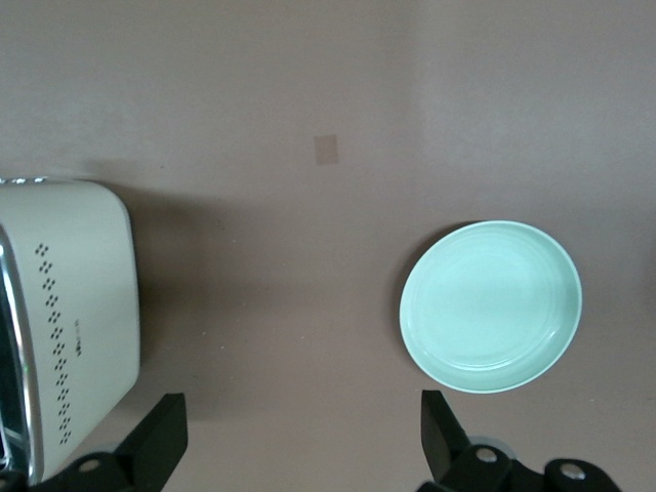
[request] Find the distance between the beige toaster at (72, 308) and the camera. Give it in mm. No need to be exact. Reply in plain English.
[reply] About 321 mm.
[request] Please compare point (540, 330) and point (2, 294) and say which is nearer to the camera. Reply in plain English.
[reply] Point (2, 294) is the nearer one.
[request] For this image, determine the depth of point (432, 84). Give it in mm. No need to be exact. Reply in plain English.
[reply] Close to 406 mm.
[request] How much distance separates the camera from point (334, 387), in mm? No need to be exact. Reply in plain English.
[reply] I'd say 476 mm.
